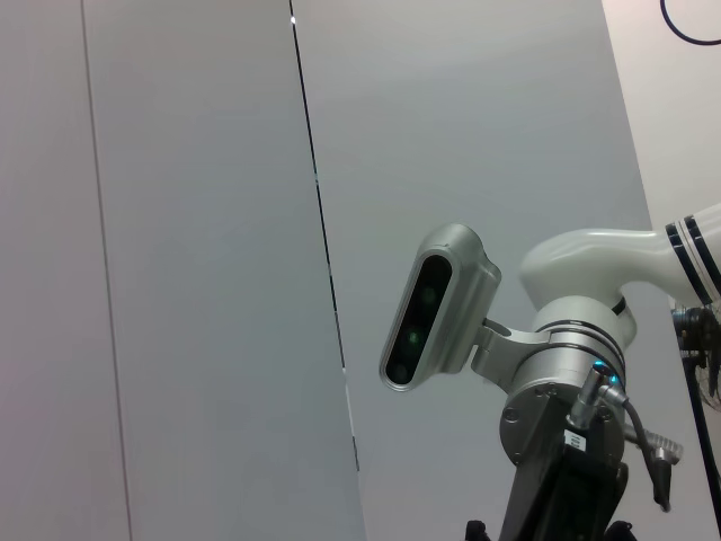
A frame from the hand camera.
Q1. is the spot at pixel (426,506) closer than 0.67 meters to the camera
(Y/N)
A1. N

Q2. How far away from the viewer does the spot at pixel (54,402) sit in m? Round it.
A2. 0.53

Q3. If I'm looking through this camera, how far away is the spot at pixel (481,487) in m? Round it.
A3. 0.84

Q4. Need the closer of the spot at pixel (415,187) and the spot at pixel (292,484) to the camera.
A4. spot at pixel (292,484)

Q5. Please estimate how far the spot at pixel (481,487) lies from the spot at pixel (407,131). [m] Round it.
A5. 0.46

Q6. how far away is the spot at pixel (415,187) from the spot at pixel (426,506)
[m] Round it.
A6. 0.41

